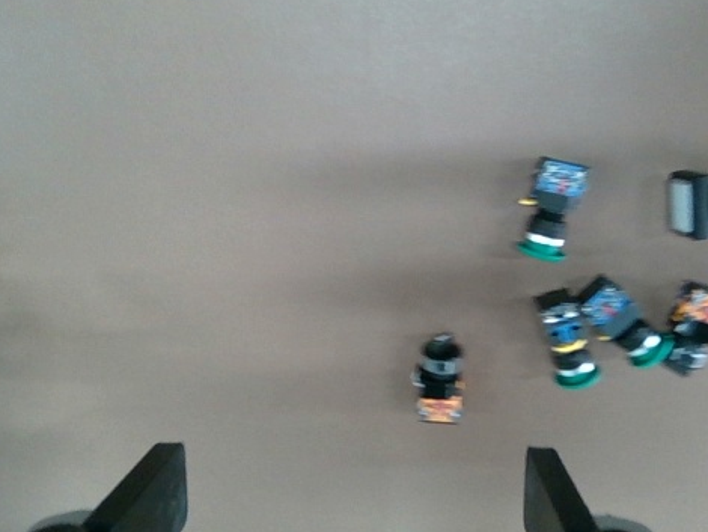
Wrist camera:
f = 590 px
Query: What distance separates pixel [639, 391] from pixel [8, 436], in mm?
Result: Around 613 millimeters.
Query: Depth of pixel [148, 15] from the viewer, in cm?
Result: 46.4 centimeters or so.
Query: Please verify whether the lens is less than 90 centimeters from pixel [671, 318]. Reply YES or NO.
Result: YES
